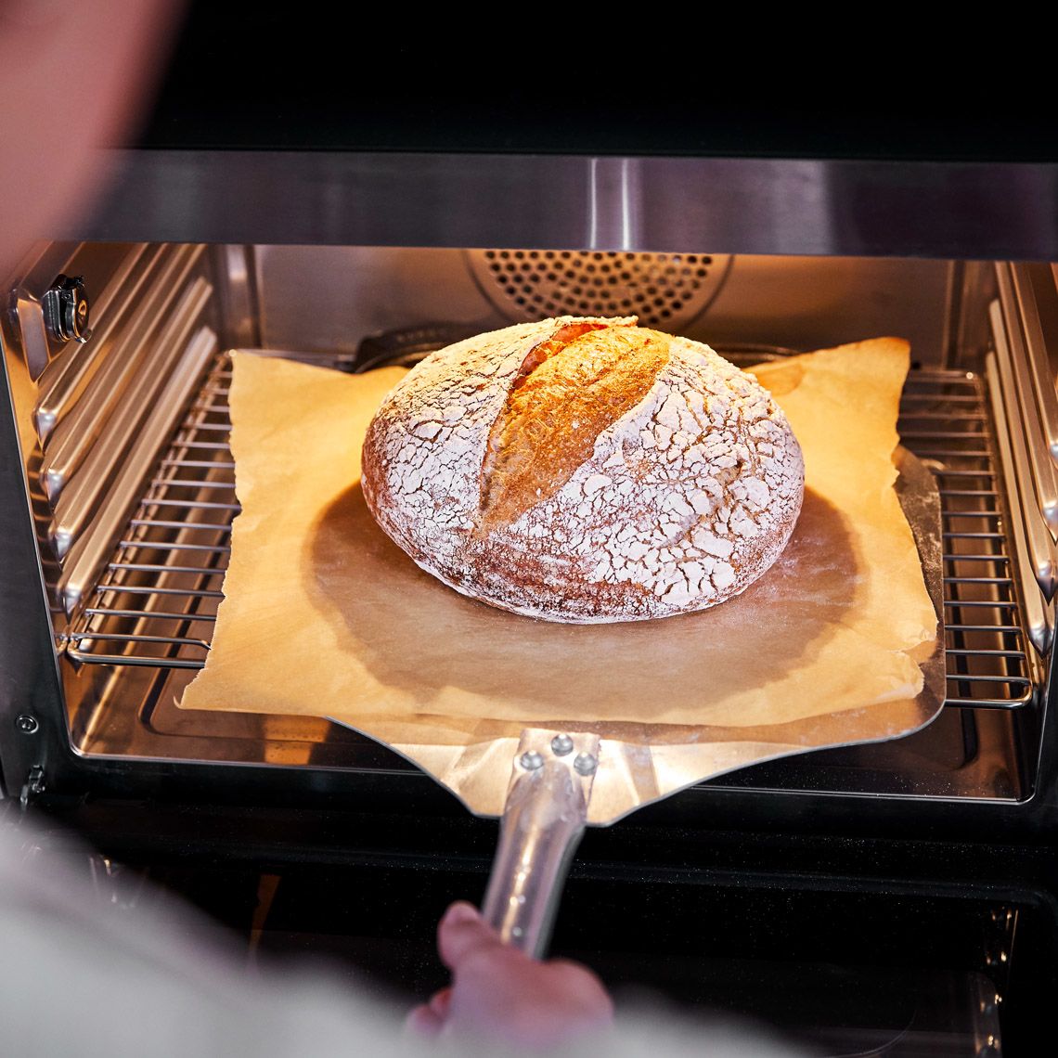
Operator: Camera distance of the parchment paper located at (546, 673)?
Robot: 88.7 cm
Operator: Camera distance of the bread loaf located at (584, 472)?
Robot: 87.6 cm
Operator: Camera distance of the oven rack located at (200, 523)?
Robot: 101.2 cm
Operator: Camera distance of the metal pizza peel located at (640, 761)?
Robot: 83.8 cm
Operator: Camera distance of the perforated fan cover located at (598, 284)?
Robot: 106.2 cm
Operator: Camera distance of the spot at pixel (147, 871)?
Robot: 85.6 cm
